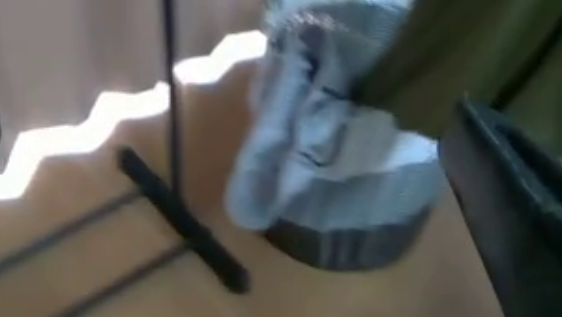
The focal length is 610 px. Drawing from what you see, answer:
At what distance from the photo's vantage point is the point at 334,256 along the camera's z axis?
3.514ft

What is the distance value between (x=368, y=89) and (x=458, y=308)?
0.542 meters

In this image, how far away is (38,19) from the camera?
1005mm

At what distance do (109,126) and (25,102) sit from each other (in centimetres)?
22.5

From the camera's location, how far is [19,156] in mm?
1148

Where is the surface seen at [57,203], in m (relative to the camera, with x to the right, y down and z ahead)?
(-0.441, 0.088, 1.148)

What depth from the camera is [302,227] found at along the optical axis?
40.21 inches

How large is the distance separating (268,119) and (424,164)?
0.306m

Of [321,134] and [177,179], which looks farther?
[177,179]

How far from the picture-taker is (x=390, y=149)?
2.779ft

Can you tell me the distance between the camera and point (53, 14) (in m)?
1.021

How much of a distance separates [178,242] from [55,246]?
0.752 ft

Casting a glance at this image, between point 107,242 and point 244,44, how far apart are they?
635mm

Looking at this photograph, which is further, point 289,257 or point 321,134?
point 289,257

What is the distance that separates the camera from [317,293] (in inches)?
42.72

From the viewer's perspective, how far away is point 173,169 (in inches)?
41.57

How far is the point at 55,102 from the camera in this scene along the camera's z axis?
1140mm

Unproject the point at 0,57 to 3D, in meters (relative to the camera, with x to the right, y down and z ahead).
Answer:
(-0.483, -0.176, 0.988)

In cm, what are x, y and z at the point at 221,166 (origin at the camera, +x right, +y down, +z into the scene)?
(-12.8, 1.5, 127.0)

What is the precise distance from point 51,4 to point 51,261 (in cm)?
45.8

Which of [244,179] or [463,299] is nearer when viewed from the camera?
[244,179]
